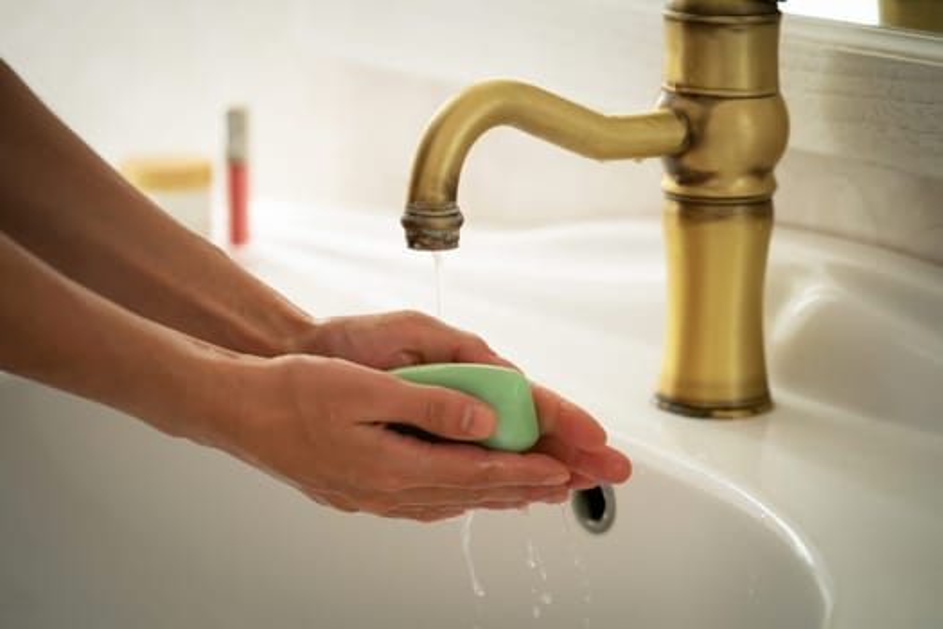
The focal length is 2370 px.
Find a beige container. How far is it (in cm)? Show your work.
Pixel: (175, 186)
Edges: (133, 157), (211, 212)
Size in pixels = sqrt((211 - 133)^2 + (212 - 157)^2) = 95 px
Physical size: about 6.6 cm
Depth = focal length * physical size / size in pixels = 2370 * 6.6 / 95 = 164.7 cm
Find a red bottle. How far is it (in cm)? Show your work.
Pixel: (237, 175)
Edges: (236, 108), (239, 243)
Size in pixels = sqrt((239 - 236)^2 + (243 - 108)^2) = 135 px
Physical size: about 9.6 cm
Depth = focal length * physical size / size in pixels = 2370 * 9.6 / 135 = 168.5 cm
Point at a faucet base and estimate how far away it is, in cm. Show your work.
Pixel: (715, 308)
Edges: (712, 416), (717, 200)
Size in pixels = sqrt((717 - 712)^2 + (416 - 200)^2) = 216 px
Physical size: about 11.7 cm
Depth = focal length * physical size / size in pixels = 2370 * 11.7 / 216 = 128.4 cm
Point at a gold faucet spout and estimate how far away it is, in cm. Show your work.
Pixel: (528, 117)
Edges: (410, 182), (679, 114)
Size in pixels = sqrt((679 - 410)^2 + (182 - 114)^2) = 277 px
Physical size: about 14.0 cm
Depth = focal length * physical size / size in pixels = 2370 * 14.0 / 277 = 119.8 cm
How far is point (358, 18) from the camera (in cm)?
174.6
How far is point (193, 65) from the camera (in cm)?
189.7
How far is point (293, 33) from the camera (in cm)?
183.3
